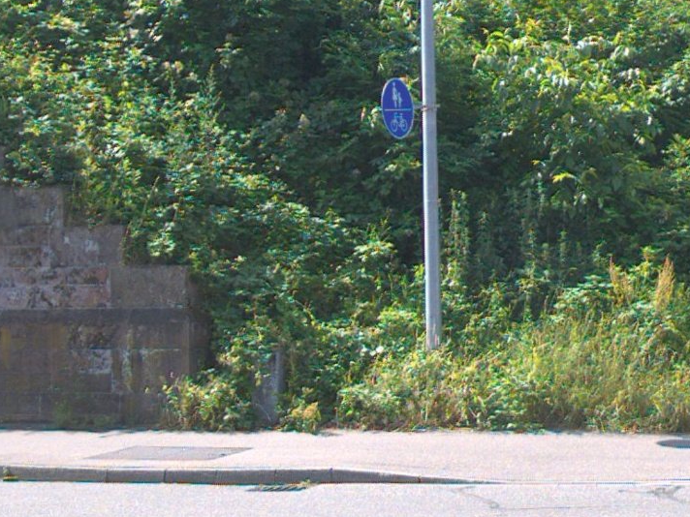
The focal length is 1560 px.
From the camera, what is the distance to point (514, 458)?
14151 millimetres

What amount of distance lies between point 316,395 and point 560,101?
4.60 m

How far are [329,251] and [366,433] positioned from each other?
10.8ft

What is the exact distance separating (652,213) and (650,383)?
2.97 m

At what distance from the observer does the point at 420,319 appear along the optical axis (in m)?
17.5

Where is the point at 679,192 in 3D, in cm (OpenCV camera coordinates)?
(416, -80, 1920)

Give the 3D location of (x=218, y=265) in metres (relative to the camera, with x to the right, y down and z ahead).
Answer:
(-1.40, 0.08, 17.87)

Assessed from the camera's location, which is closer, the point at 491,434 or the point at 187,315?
the point at 491,434

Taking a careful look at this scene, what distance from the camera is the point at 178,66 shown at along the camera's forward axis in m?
20.5

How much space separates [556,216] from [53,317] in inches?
230

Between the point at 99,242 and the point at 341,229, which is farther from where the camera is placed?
the point at 341,229

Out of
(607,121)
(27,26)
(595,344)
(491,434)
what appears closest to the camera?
(491,434)

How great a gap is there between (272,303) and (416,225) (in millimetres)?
2427

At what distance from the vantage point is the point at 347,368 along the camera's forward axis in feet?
56.0

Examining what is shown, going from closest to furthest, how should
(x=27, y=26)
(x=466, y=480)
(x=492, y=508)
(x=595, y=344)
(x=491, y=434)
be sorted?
(x=492, y=508), (x=466, y=480), (x=491, y=434), (x=595, y=344), (x=27, y=26)

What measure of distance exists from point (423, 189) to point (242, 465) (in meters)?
6.46

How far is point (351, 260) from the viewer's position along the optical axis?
18.1 meters

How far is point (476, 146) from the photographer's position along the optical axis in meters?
19.2

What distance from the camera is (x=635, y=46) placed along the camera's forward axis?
69.9ft

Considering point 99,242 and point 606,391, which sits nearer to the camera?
point 606,391

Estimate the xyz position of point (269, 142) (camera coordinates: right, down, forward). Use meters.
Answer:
(-0.90, -1.35, 19.38)

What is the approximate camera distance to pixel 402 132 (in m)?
17.0

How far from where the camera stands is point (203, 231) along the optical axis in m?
17.8
